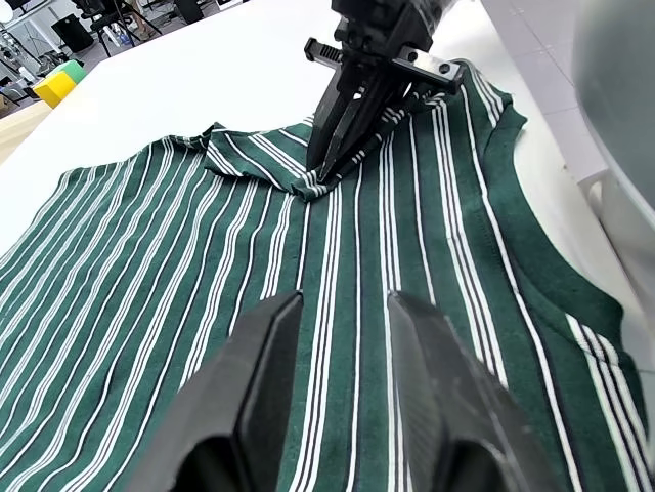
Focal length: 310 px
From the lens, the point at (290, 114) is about 12.7 inches away.
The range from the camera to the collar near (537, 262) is 5.7 inches.
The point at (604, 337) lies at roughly 4.7 inches from the camera.
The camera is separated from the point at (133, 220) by 11.5 inches.
